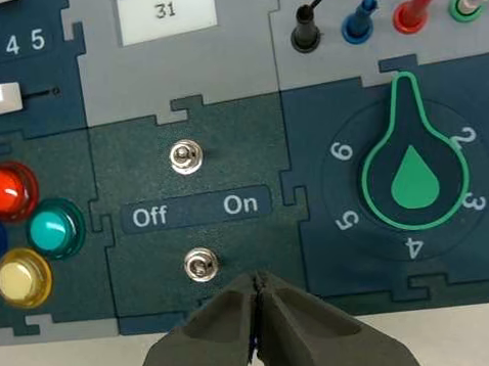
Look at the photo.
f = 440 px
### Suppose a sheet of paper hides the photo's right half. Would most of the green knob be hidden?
yes

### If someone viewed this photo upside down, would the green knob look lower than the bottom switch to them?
yes

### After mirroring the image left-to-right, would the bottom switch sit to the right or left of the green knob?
right

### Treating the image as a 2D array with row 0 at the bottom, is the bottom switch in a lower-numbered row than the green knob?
yes

